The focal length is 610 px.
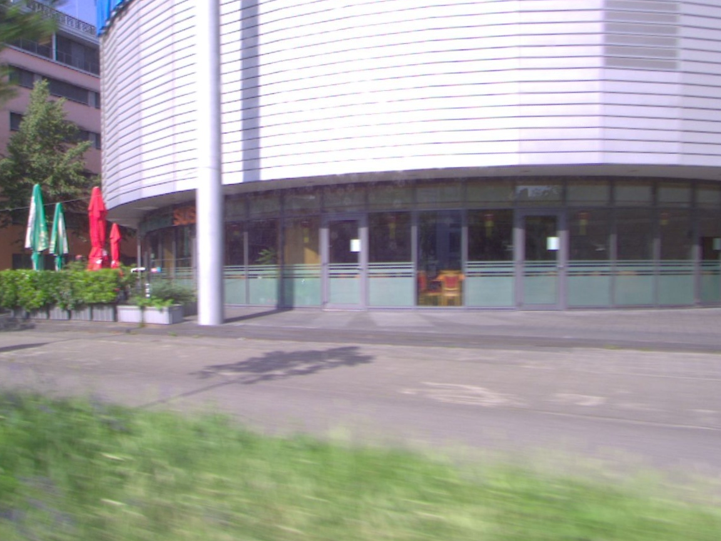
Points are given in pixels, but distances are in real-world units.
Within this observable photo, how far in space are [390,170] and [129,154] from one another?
30.6 ft

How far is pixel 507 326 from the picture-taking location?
513 inches

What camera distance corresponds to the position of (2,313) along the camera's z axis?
18.5 metres

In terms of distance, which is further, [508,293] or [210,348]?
[508,293]

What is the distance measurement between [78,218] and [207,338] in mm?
39245

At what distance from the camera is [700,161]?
603 inches

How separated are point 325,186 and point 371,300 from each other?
3229mm

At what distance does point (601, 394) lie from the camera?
7.21 meters

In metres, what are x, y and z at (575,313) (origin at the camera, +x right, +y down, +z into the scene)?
(5.23, 1.04, 15.95)

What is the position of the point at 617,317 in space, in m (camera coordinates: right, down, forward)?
(5.79, 1.05, 14.85)

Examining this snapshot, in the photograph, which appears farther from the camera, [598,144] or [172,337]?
[598,144]

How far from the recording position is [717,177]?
17180mm

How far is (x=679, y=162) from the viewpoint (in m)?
15.1

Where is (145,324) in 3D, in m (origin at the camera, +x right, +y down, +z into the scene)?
(-5.32, 1.28, 14.62)

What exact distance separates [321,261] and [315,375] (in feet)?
28.2

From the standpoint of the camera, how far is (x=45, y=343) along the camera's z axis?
466 inches

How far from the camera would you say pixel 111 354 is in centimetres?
1036

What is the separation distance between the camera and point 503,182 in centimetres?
1633

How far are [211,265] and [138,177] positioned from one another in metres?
6.47

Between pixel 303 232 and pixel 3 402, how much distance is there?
42.1 feet

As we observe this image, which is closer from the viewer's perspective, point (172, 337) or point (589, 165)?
point (172, 337)

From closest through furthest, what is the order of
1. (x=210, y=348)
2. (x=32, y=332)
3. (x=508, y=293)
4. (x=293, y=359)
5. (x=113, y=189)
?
(x=293, y=359) < (x=210, y=348) < (x=32, y=332) < (x=508, y=293) < (x=113, y=189)

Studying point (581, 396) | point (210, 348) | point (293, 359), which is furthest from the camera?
point (210, 348)
